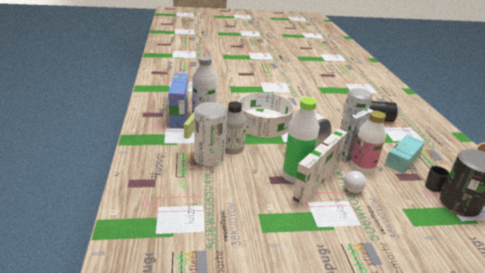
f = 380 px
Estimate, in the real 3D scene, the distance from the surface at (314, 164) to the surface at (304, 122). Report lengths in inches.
about 3.2 inches
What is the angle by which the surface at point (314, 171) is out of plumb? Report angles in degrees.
about 0°
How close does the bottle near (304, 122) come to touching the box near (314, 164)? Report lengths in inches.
about 0.3 inches
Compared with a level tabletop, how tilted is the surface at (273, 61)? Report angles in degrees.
about 0°
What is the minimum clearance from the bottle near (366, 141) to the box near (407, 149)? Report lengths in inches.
about 1.0 inches
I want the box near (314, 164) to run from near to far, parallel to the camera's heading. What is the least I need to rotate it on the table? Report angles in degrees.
about 34°
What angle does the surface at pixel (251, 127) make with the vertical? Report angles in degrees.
about 1°
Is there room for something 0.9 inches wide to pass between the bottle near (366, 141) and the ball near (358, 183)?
yes
